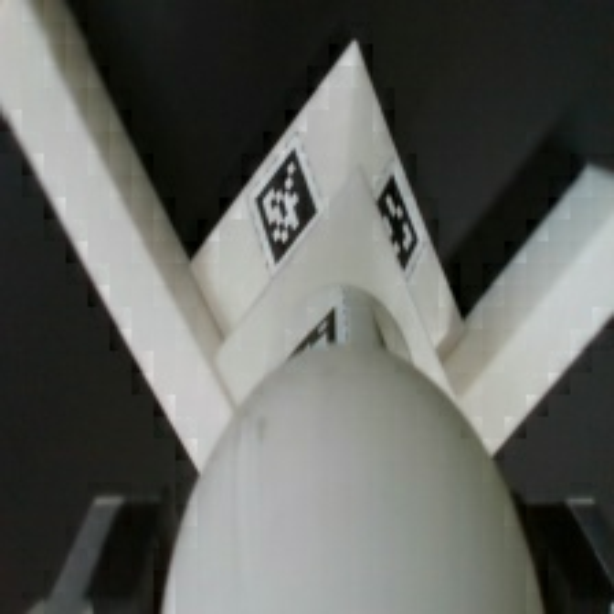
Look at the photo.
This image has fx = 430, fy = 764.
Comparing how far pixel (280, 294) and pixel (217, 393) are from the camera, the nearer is pixel (280, 294).
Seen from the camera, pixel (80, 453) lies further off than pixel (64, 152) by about 5.2cm.
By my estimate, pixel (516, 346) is 17.0cm from the camera.
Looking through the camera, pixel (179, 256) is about 18.1cm away.
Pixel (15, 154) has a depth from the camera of 18.2cm.
